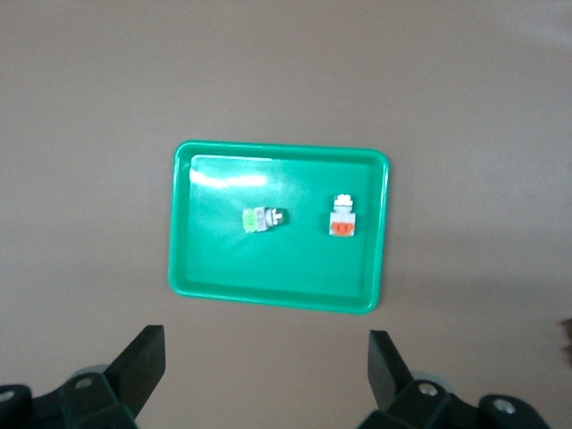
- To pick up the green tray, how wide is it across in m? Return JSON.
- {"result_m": 0.336}
